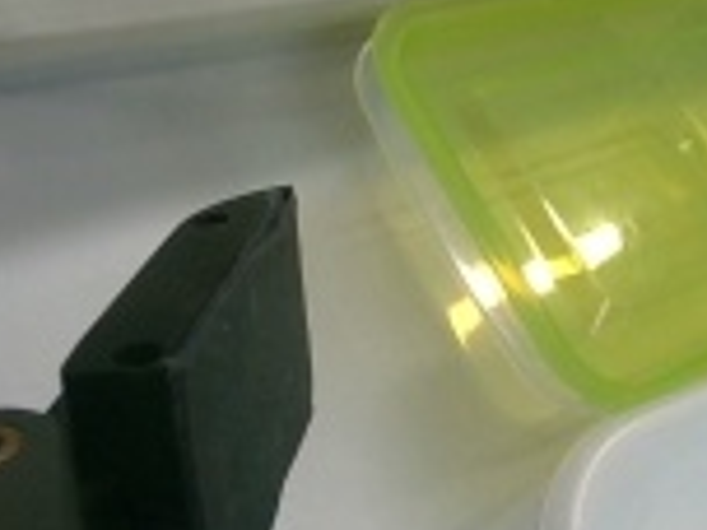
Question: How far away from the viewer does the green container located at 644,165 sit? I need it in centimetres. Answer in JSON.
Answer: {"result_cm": 27.5}

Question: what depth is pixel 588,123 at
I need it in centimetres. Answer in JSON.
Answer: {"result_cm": 26.9}

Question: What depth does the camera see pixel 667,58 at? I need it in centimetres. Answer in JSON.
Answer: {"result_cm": 27.6}

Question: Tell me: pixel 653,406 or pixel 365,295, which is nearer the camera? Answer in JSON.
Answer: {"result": "pixel 653,406"}

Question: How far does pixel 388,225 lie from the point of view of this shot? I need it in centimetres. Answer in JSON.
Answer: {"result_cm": 26.2}

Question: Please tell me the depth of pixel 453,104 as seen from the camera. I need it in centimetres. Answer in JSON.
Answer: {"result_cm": 23.8}

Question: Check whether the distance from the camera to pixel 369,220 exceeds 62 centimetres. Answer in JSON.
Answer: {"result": false}

